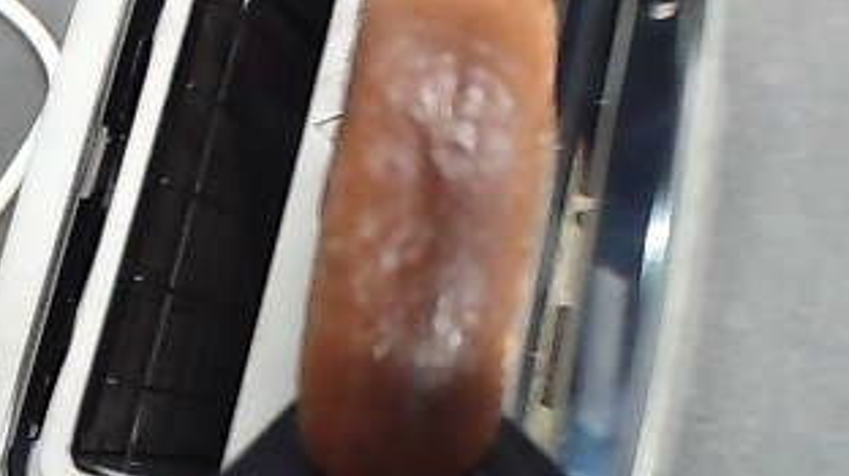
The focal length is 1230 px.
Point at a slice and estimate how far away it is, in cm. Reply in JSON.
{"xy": [423, 218], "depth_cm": 9.4}
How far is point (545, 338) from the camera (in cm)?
26.0
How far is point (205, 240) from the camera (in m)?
0.33
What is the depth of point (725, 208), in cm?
43.8
